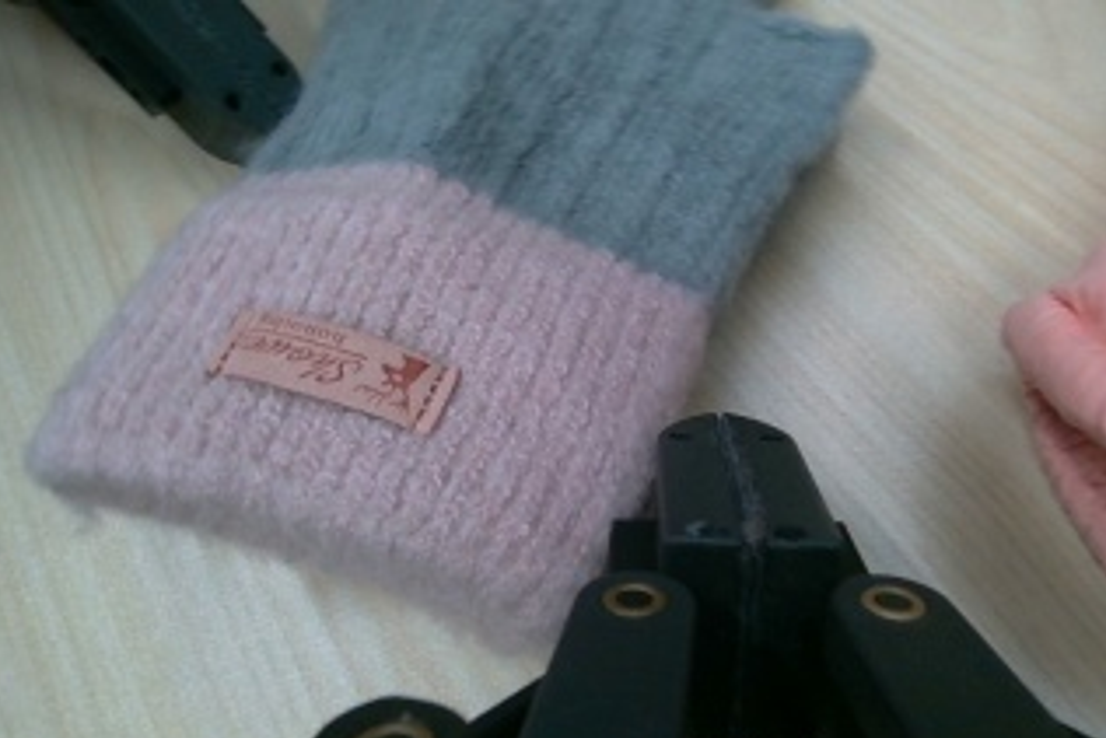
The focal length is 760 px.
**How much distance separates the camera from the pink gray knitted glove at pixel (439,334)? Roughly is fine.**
12 cm.

